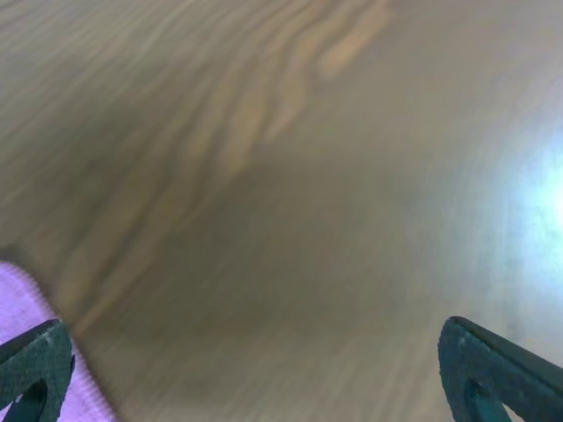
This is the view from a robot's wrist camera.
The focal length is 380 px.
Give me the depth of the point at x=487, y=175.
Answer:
26.2 centimeters
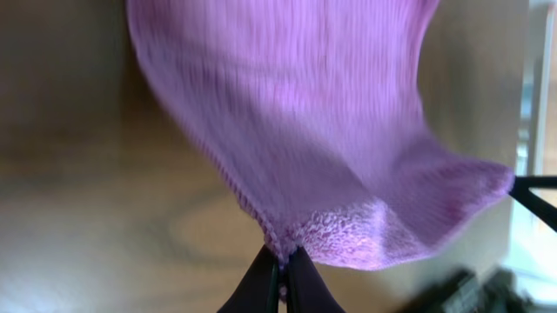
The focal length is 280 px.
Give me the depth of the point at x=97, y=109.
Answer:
13.9 centimeters
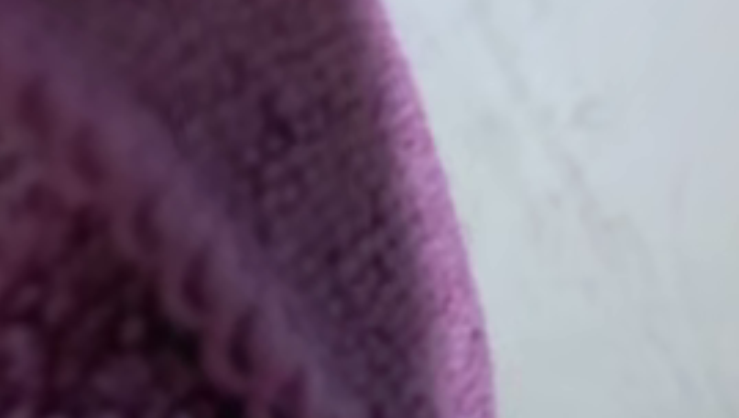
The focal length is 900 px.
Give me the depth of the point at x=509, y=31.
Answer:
39.6 centimeters
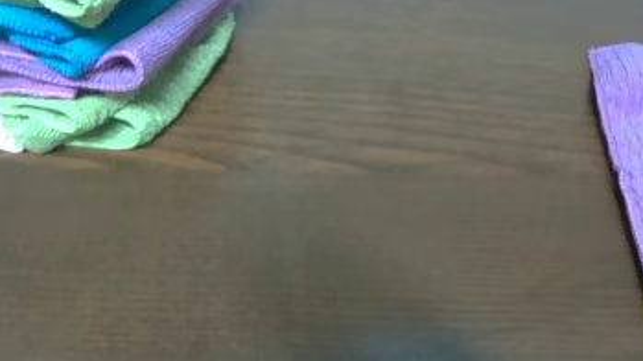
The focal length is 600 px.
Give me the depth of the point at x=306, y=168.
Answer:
32.0 centimeters
